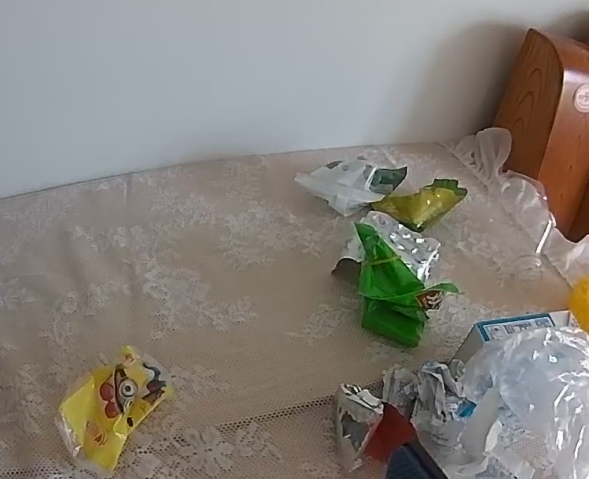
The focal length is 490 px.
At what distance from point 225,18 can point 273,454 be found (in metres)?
0.373

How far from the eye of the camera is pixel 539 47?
49.8 cm

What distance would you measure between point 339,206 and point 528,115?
0.978 feet

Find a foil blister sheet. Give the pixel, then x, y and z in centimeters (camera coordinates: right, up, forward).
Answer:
(408,252), at (9.5, -0.8, 40.0)

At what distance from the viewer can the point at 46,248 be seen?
379mm

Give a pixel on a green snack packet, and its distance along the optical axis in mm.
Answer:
(392,297), 346 mm

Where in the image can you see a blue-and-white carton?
(508, 328)

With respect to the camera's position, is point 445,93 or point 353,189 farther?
point 445,93

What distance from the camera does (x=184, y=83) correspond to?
1.464 feet

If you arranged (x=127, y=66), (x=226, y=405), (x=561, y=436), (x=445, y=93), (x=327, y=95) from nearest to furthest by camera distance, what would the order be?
(x=561, y=436) → (x=226, y=405) → (x=127, y=66) → (x=327, y=95) → (x=445, y=93)

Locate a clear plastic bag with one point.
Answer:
(561, 427)

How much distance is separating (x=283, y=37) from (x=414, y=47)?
0.160 metres

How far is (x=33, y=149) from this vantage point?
0.417m

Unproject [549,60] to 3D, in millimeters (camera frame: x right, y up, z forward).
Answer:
(309, 218, 491)

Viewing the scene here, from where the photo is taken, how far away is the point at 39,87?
0.384 metres

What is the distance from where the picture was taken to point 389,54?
1.678 ft

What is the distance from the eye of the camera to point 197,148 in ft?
1.627

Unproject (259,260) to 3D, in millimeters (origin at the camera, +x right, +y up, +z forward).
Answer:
(-30, -18, 406)

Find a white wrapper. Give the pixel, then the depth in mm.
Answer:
[344, 182], 449 mm

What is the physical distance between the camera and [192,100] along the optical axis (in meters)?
0.460

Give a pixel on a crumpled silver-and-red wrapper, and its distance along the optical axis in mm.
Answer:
(364, 431), 275 mm

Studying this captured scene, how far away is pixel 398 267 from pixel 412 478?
27.0 cm

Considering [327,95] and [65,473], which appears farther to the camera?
[327,95]
